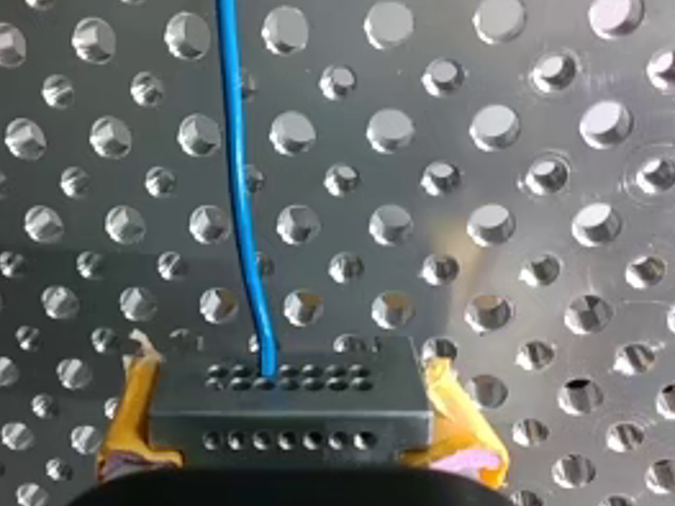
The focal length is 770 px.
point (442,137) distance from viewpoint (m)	0.156
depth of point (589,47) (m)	0.147
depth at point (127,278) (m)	0.178
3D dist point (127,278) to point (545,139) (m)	0.096
